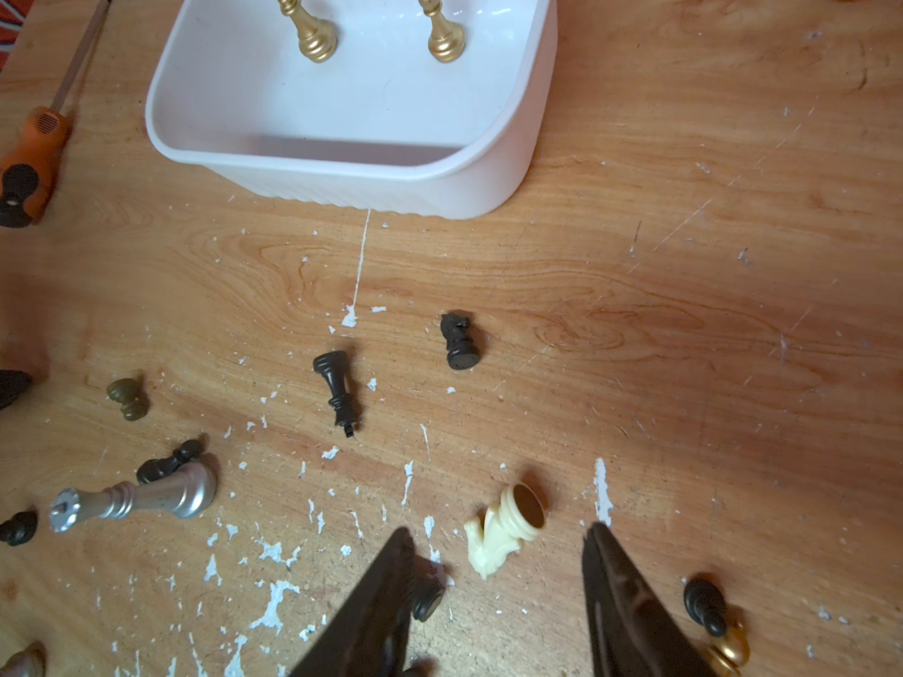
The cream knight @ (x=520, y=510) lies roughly 0.079m from the fingertips.
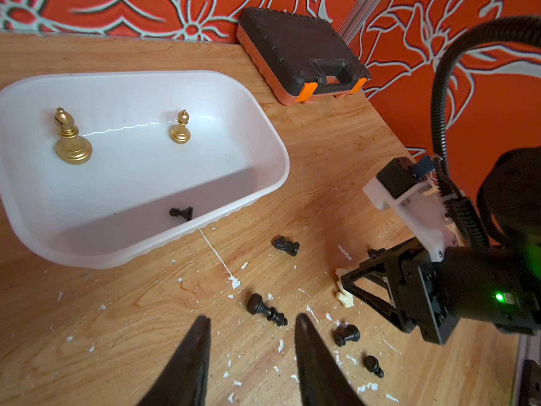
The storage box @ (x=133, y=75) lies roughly 0.241m from the fingertips.
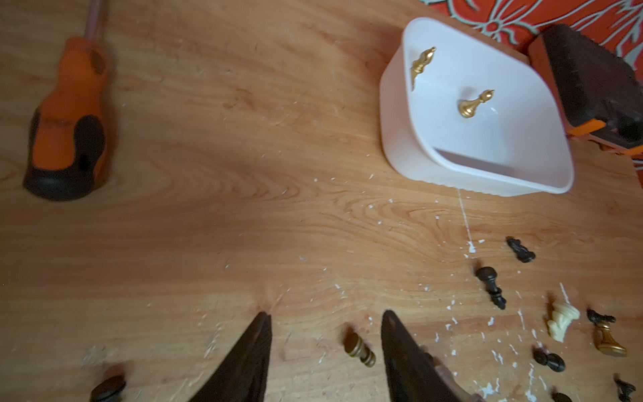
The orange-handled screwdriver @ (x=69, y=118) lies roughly 0.188m from the fingertips.
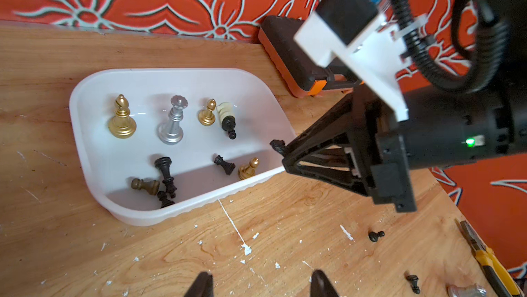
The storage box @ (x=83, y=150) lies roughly 0.190m from the fingertips.
